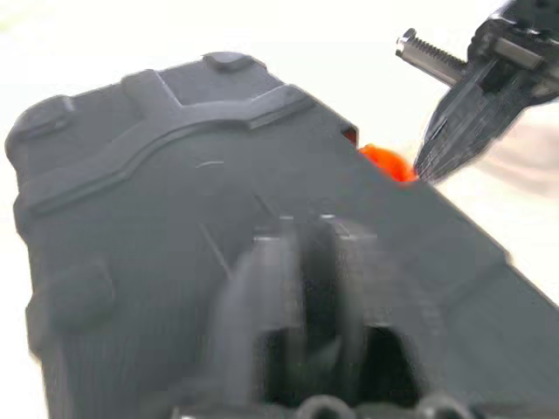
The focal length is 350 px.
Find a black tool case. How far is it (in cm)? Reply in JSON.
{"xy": [162, 179], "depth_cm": 12.7}
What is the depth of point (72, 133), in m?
0.151
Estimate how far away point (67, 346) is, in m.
0.094
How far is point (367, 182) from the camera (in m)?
0.119
